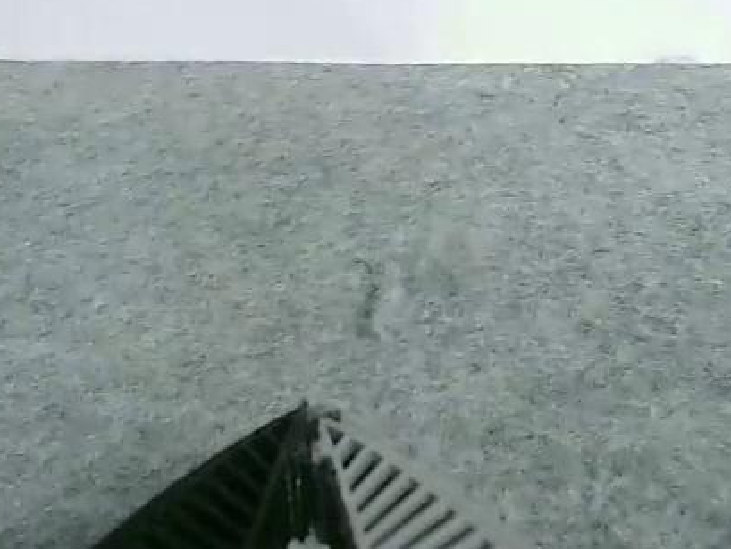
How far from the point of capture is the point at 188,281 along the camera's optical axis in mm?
285

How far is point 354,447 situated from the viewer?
0.12 metres

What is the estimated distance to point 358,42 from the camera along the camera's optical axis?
1.316ft

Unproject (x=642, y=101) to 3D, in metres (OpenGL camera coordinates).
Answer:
(0.124, 0.077, -0.367)

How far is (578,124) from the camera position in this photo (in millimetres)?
355

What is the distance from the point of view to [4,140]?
36.2 cm

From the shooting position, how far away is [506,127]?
0.36m

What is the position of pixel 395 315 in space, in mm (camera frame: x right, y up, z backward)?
(10, -14, -268)

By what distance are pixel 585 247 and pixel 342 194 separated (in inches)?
3.79

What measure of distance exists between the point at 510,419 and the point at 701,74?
0.757 ft

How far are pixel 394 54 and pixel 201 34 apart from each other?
9.7cm

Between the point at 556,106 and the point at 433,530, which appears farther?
the point at 556,106

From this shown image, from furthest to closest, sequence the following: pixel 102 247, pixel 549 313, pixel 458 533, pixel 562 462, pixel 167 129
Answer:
pixel 167 129 → pixel 102 247 → pixel 549 313 → pixel 562 462 → pixel 458 533

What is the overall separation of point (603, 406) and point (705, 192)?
0.12 m

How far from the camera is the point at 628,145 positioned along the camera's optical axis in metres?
0.34

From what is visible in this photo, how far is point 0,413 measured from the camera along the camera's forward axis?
242mm

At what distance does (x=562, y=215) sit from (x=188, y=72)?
20.7 centimetres

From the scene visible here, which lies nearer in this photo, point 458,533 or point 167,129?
point 458,533

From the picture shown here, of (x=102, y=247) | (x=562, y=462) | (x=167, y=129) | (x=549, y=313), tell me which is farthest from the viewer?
(x=167, y=129)

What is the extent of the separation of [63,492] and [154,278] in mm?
90

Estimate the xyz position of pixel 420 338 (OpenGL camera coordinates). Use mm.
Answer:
(18, -21, -260)

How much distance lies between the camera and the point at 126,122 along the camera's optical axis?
14.63 inches

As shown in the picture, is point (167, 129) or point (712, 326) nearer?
point (712, 326)
